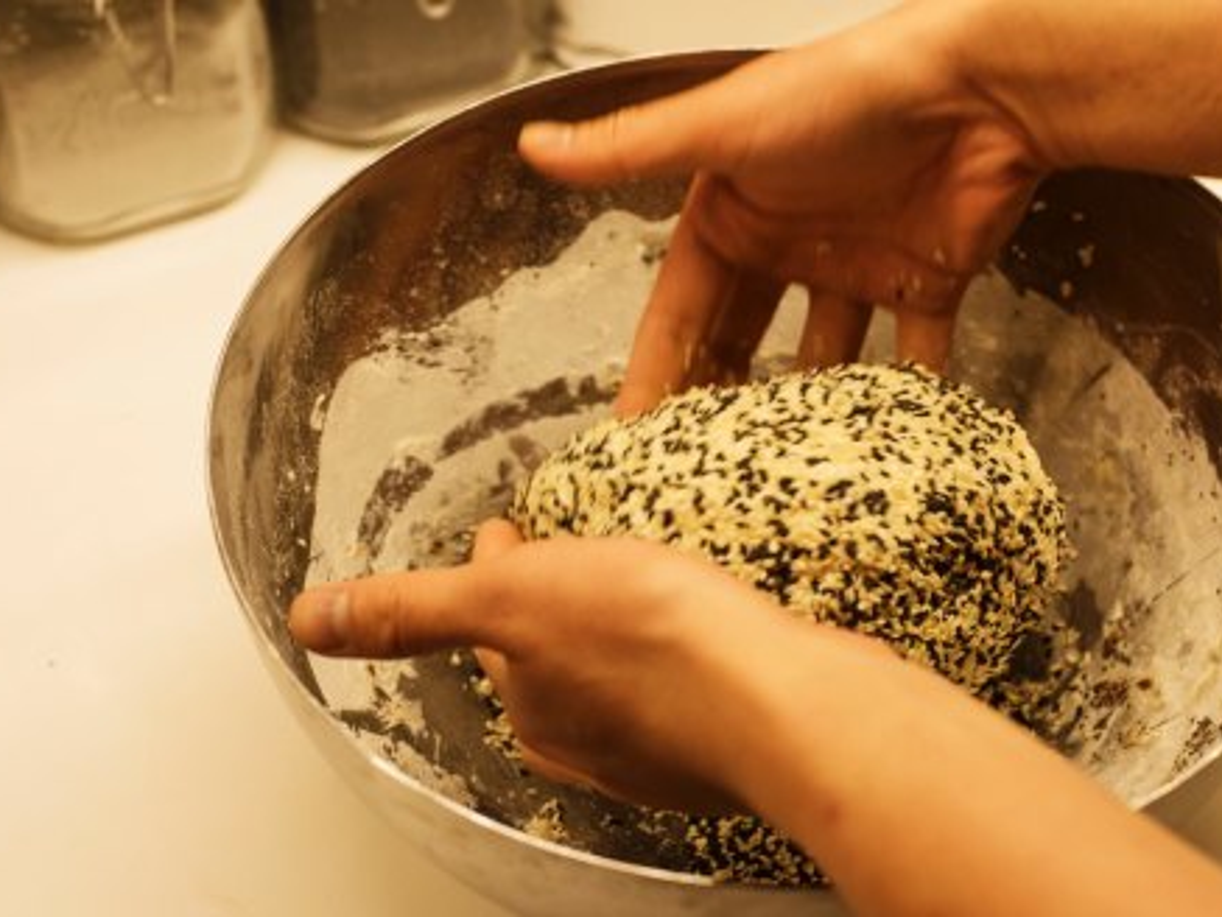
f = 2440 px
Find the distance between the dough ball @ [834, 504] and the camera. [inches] 23.9
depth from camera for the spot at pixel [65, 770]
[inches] 25.9
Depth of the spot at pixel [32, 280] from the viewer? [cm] 78.7
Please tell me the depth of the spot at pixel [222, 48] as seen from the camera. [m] 0.778
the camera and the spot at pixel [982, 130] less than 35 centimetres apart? no
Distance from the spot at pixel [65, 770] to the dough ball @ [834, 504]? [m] 0.221
